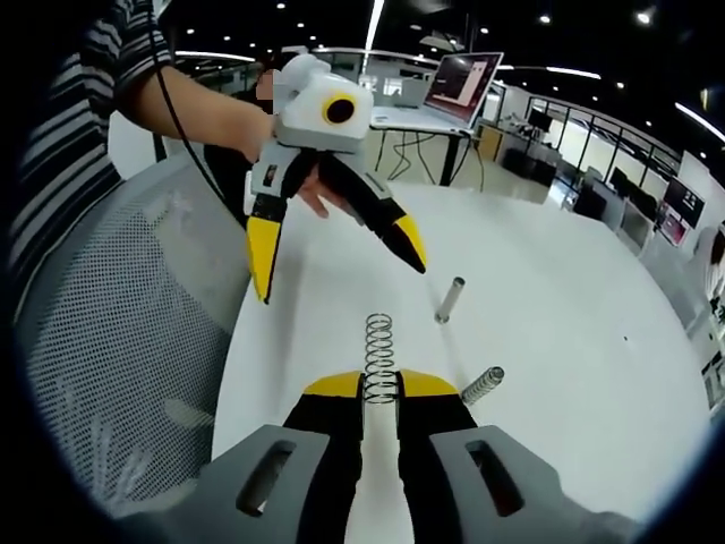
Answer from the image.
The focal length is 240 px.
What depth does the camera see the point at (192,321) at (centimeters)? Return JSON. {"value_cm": 18}
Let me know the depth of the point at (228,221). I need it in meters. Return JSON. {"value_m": 0.26}
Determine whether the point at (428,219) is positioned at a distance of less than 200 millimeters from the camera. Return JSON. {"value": false}
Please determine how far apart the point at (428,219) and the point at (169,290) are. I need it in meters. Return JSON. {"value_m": 0.40}
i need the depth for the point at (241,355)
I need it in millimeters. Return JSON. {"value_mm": 192}
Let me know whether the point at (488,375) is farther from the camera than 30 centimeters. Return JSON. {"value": false}
